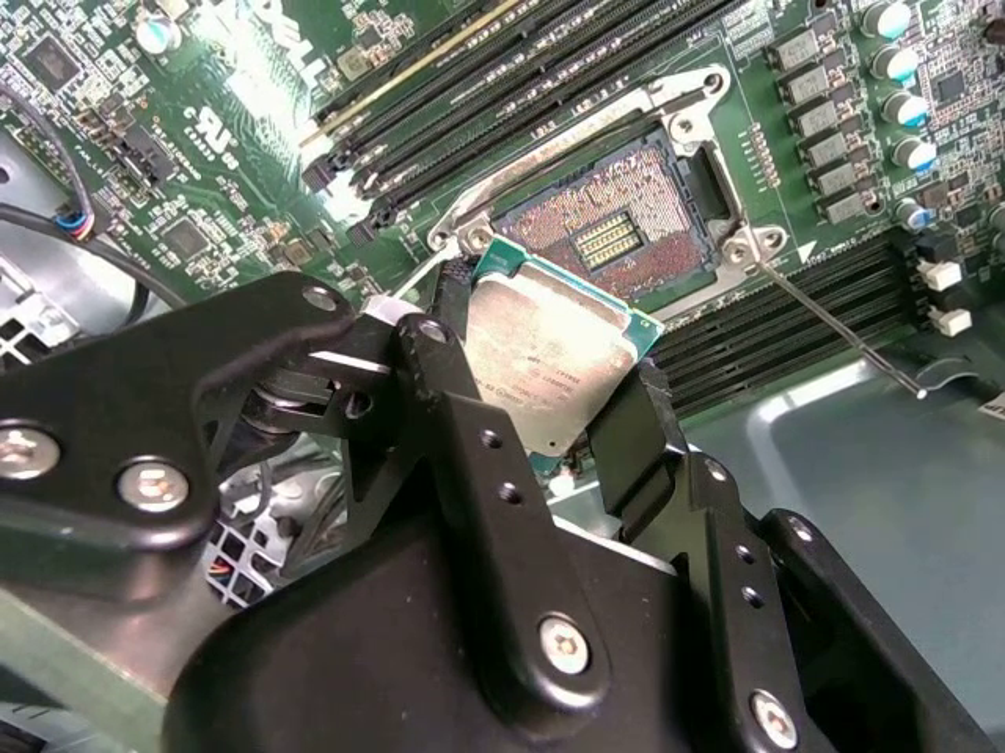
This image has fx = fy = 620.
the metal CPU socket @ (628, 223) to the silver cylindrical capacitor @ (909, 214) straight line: 3.5 inches
